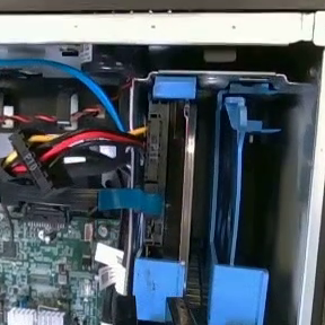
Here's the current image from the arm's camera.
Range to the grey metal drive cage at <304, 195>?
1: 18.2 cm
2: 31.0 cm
1

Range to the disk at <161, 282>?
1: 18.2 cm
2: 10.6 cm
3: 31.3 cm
1

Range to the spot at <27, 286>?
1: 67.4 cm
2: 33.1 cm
2

